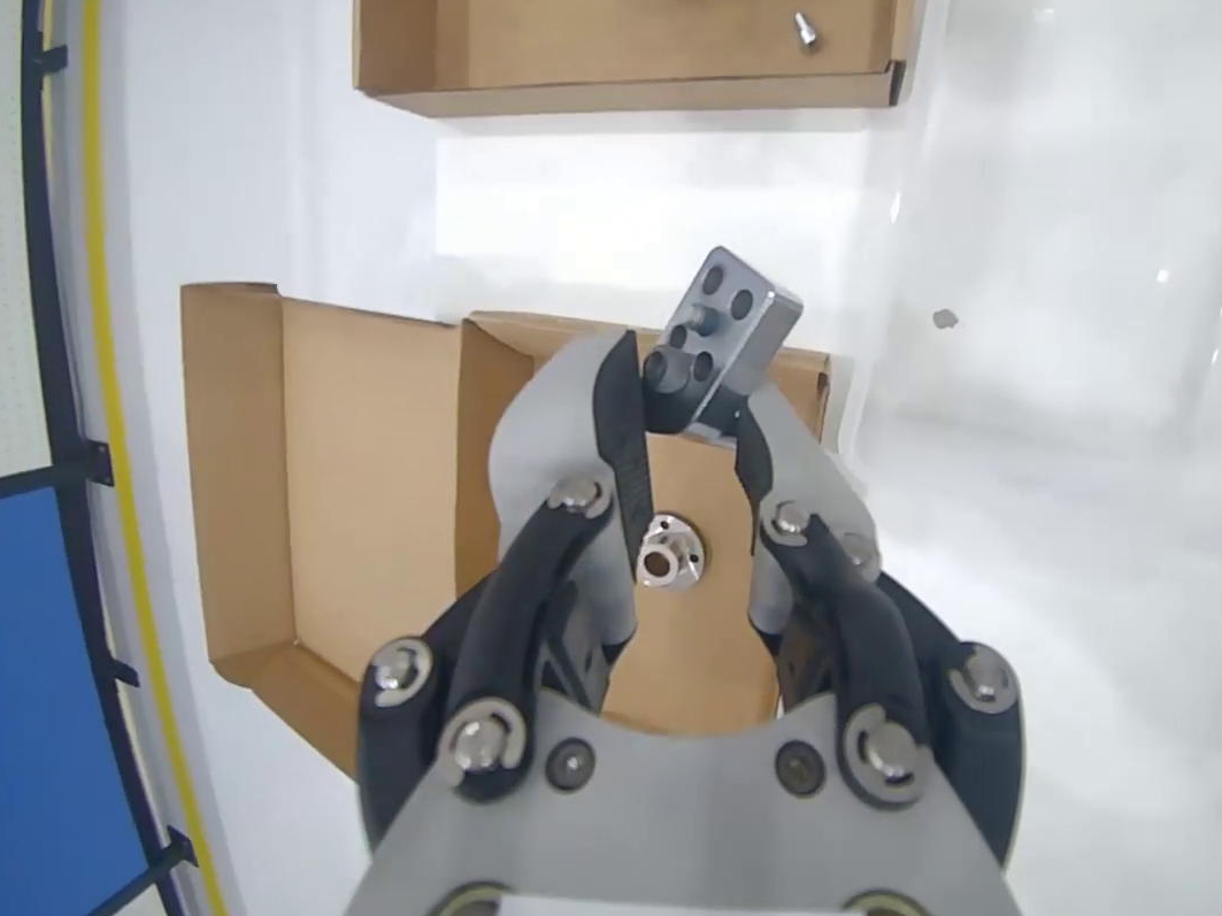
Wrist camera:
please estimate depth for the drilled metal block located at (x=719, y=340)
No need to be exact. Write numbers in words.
Thirteen centimetres.
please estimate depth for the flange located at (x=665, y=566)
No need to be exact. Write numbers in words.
Thirty-eight centimetres.
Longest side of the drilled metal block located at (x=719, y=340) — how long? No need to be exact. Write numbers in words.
Four centimetres.
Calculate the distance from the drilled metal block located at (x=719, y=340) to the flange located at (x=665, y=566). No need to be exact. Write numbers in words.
Twenty-eight centimetres.
